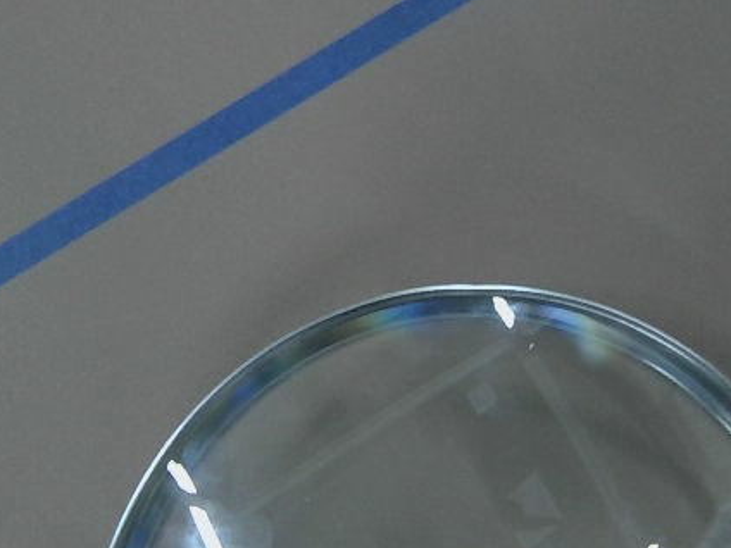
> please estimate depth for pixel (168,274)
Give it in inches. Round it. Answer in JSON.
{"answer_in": 9}
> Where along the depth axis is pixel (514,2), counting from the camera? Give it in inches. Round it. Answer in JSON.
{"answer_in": 9}
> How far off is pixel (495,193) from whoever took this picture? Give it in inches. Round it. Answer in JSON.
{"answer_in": 9}
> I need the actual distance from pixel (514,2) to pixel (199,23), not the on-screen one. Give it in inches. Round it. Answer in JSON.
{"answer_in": 4}
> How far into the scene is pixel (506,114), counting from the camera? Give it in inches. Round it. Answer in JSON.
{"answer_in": 9}
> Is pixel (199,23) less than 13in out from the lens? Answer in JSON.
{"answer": true}
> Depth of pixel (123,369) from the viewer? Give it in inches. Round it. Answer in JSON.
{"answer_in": 9}
